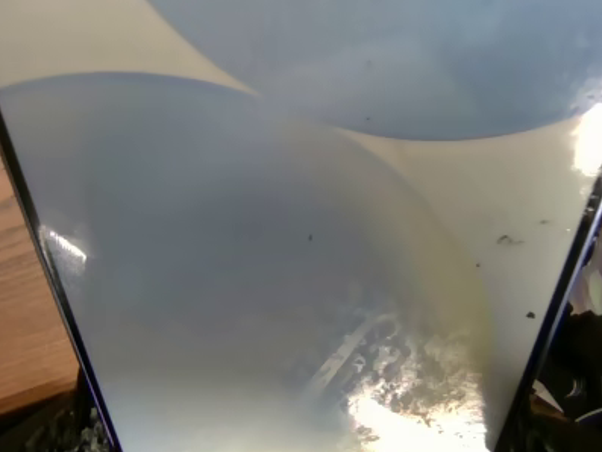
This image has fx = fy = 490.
[request] Checking: how far is the spot at (408, 153) from the spot at (581, 414)?
a: 42 centimetres b: 85 centimetres
[reply] a
[request] How much distance lies between the spot at (82, 316) and the spot at (425, 290), point to point?
a: 5 centimetres b: 3 centimetres
[reply] a
[request] The spot at (581, 414) — depth?
a: 39 centimetres b: 71 centimetres
[reply] a
[request] Camera-to-spot at (62, 138) range?
a: 6 centimetres b: 10 centimetres
[reply] a
[request] how far is it the spot at (62, 138) to the spot at (123, 348)
a: 7 centimetres b: 3 centimetres c: 2 centimetres d: 16 centimetres
[reply] b
[request] the depth at the spot at (123, 348)?
a: 15 centimetres b: 11 centimetres c: 8 centimetres d: 21 centimetres
[reply] c
[request] From the camera, how far is the spot at (193, 217)?
a: 34 centimetres b: 11 centimetres c: 19 centimetres d: 6 centimetres
[reply] d
